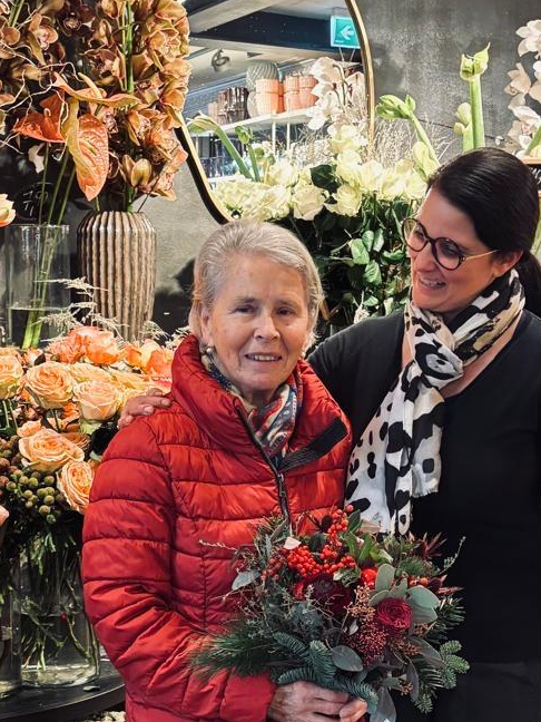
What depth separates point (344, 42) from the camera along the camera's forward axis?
4.22 meters

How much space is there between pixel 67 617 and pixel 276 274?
835 millimetres

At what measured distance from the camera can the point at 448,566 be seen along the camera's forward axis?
6.35ft

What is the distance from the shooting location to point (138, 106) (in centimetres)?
347

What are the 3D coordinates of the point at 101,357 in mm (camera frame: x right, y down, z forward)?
(-294, -5, 2426)

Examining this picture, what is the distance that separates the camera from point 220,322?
1944 mm

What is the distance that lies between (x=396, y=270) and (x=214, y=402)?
1.48m

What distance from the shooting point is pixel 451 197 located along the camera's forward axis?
80.9 inches

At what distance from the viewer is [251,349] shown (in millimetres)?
1925

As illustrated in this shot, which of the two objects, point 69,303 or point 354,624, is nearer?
point 354,624

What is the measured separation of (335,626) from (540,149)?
6.12 feet

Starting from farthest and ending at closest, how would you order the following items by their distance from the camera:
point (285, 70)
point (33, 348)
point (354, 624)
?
point (285, 70) > point (33, 348) > point (354, 624)

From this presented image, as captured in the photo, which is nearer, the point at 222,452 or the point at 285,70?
the point at 222,452

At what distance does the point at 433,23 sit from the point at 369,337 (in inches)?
93.1

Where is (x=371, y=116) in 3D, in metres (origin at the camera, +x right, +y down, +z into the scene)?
(0.30, -0.72, 4.24)

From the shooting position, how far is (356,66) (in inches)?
168

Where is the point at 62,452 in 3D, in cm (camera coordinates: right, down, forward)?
(-33, 15, 222)

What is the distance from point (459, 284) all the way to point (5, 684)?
1.06 metres

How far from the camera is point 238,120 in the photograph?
13.2 ft

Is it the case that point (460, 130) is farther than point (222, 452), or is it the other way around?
point (460, 130)

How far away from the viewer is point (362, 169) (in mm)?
3278

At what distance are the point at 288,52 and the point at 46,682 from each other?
2241 mm

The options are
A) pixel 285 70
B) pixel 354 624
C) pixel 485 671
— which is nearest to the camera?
pixel 354 624
